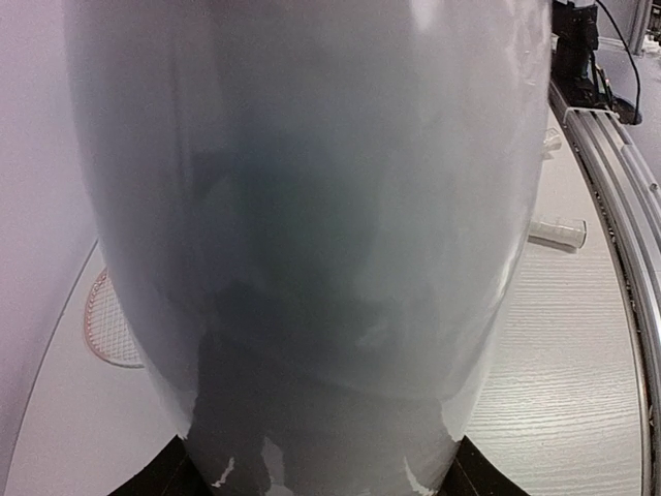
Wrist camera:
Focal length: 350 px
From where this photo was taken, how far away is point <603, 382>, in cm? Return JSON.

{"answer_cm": 22.6}

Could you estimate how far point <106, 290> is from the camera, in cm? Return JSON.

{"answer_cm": 41.9}

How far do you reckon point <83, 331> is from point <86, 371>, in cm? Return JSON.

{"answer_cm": 6.2}

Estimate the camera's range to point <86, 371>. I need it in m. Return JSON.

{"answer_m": 0.350}

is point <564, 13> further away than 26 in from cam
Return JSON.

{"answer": false}

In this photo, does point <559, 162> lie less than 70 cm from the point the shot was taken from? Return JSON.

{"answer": true}

